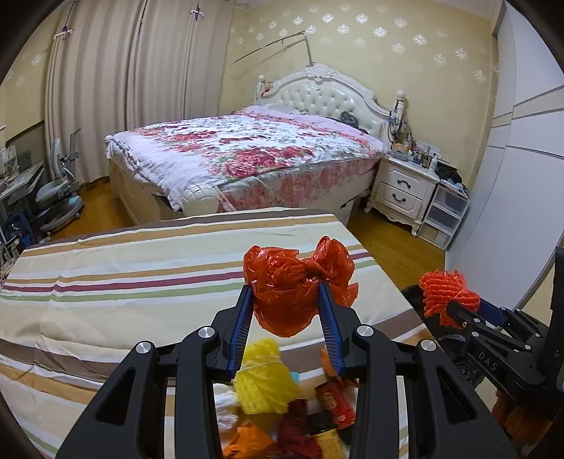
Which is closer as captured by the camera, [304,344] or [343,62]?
[304,344]

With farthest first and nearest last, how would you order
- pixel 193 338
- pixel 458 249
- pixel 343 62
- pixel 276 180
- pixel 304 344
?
1. pixel 343 62
2. pixel 458 249
3. pixel 276 180
4. pixel 304 344
5. pixel 193 338

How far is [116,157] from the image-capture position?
102.9cm

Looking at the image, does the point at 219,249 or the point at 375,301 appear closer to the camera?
the point at 375,301

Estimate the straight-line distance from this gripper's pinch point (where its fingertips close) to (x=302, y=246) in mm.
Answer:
223

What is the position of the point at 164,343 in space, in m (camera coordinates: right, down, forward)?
(-0.131, 0.115, 0.189)

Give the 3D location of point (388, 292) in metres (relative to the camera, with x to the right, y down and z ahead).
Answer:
(0.152, 0.081, 0.284)

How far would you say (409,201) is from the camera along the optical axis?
157.5 cm

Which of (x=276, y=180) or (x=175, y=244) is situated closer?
(x=175, y=244)

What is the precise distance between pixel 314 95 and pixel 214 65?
1575 millimetres

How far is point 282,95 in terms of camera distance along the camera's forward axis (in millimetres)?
2246

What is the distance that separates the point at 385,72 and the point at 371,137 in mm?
879

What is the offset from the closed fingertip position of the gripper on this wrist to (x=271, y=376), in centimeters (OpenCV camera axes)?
(-1.0, 7.3, 1.3)

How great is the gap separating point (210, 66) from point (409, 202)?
9.789 ft

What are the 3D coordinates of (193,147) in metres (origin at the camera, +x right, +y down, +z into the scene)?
(-0.369, -0.363, 0.763)

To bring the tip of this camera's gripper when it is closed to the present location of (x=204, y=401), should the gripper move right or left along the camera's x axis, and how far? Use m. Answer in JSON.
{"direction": "left", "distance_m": 0.022}

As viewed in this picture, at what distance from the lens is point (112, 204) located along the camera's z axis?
1572 mm

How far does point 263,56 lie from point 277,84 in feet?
1.964

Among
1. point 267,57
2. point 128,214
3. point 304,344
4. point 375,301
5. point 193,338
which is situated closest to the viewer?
point 193,338

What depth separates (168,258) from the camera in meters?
0.292

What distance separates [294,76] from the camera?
2.048 m

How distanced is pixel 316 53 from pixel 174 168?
239.8cm

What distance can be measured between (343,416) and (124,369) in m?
0.176

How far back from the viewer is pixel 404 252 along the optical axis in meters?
1.458

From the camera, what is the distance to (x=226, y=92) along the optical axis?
264.8 centimetres

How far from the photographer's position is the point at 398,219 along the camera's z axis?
1708 millimetres

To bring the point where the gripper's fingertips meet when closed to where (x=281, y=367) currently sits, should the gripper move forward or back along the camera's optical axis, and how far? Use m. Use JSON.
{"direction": "forward", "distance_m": 0.023}
